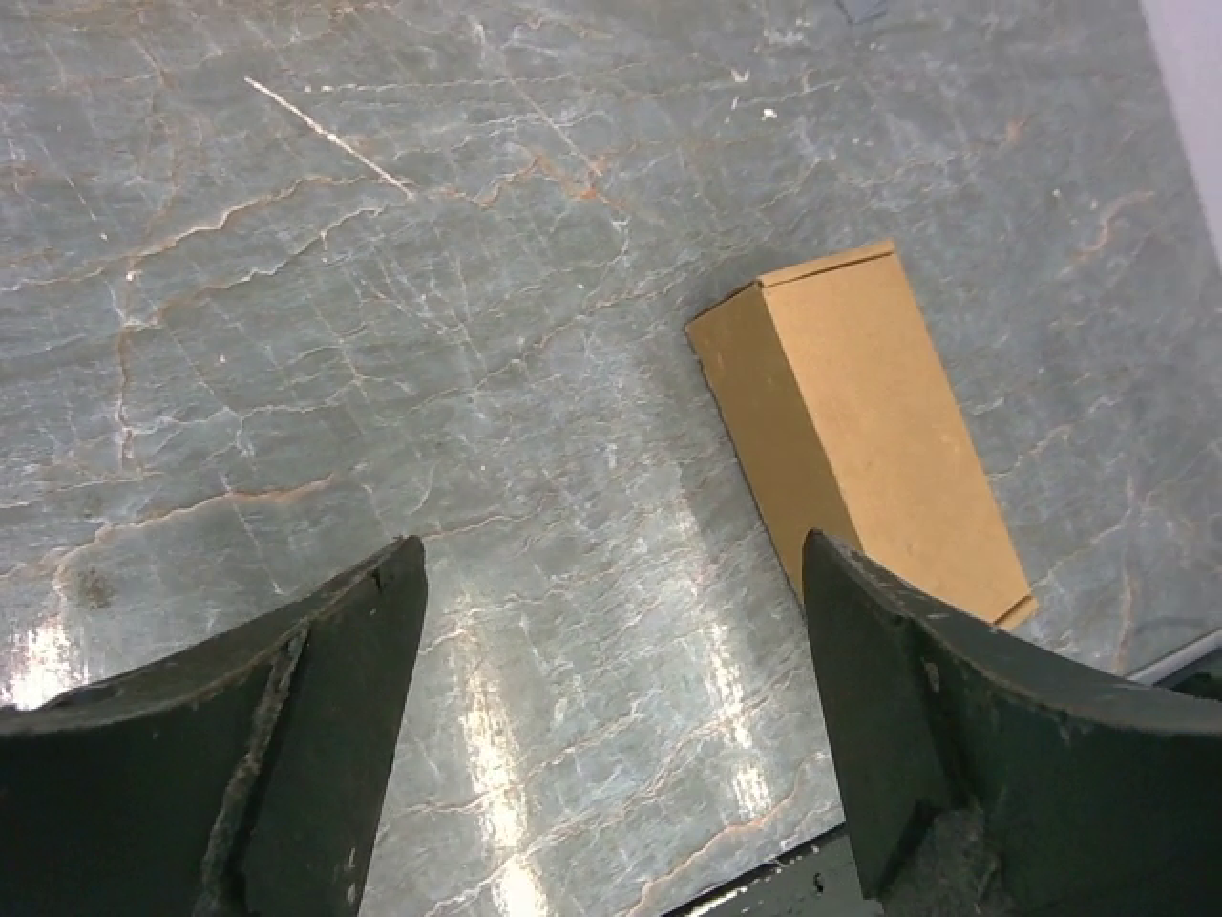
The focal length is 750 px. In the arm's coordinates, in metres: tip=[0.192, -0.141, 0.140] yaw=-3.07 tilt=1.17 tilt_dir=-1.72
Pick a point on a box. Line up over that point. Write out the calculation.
Box: pixel (825, 373)
Spot straight below the gripper: (437, 597)
Offset right in the picture ≈ 0.141 m
Offset up in the picture ≈ 0.091 m
Picture right, in the arm's axes = (cos(yaw), sin(yaw)) = (cos(-3.07), sin(-3.07)) = (-0.997, -0.072)
Picture up, in the arm's axes = (-sin(yaw), cos(yaw)) = (0.072, -0.997)
Move = offset right · picture right + offset up · picture up = 0.141 · (-0.997, -0.072) + 0.091 · (0.072, -0.997) = (-0.134, -0.101) m
Goal = tip + move = (0.192, -0.141) + (-0.134, -0.101) = (0.058, -0.242) m
Length of the move = √((-0.134)² + (-0.101)²) = 0.168 m
Already lined up (within 0.02 m)? 0.168 ≥ 0.02, so no
